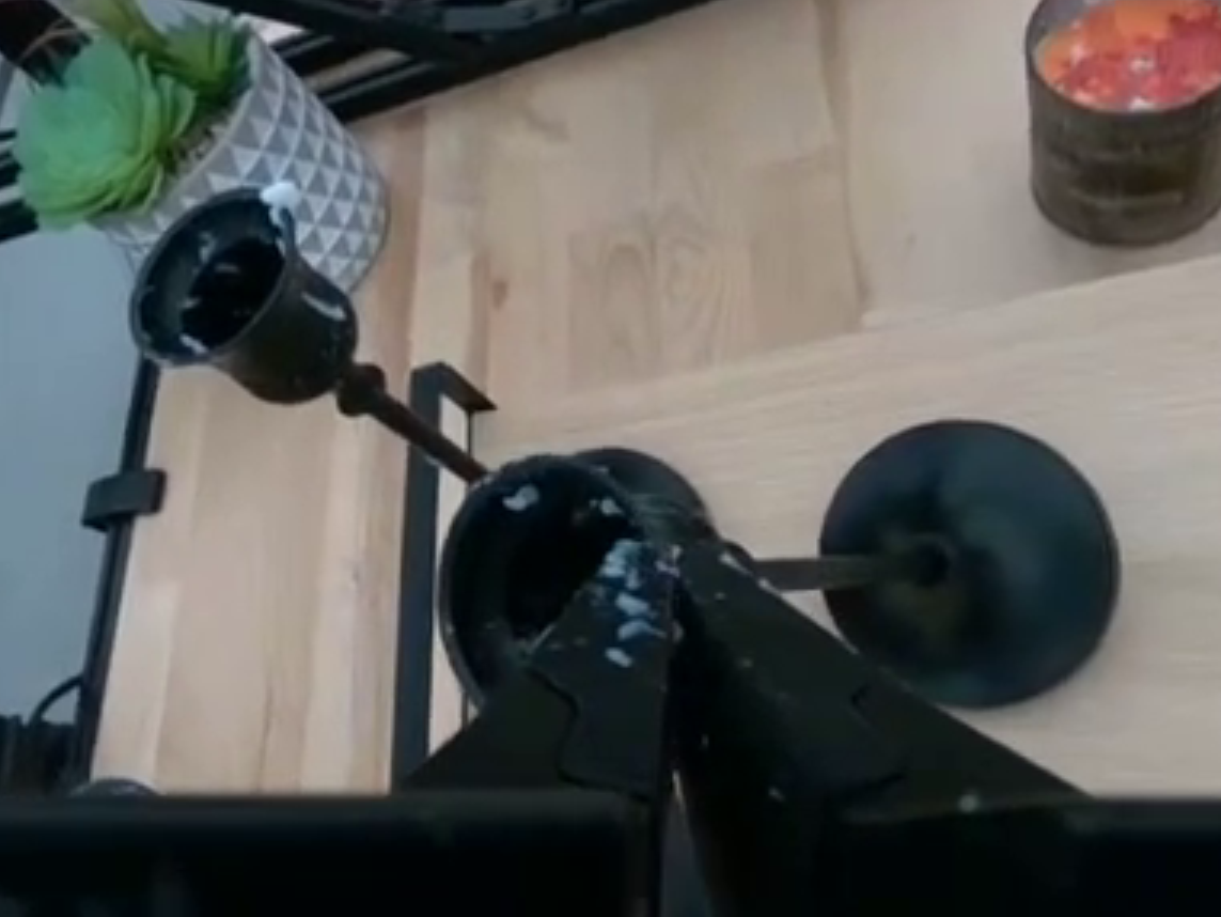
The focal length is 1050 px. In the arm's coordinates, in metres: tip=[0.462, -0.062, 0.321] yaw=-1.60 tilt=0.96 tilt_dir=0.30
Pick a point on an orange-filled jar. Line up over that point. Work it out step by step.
Orange-filled jar: pixel (1152, 17)
Spot straight below the gripper: (973, 876)
Gap right in the image ≈ 0.122 m
Gap up in the image ≈ 0.269 m
Image right, in the arm's axes = (cos(yaw), sin(yaw)) = (cos(-1.60), sin(-1.60)) = (-0.029, -1.000)
Image up, in the arm's axes = (-sin(yaw), cos(yaw)) = (1.000, -0.029)
Move = gap right * image right + gap up * image up = 0.122 * (-0.029, -1.000) + 0.269 * (1.000, -0.029) = (0.265, -0.130) m
New position = tip + move = (0.462, -0.062) + (0.265, -0.130) = (0.727, -0.192) m
Distance to move = sqrt(0.265^2 + (-0.130)^2) = 0.295 m
Lined up before the move (within 0.02 m)? 0.295 >= 0.02, so no
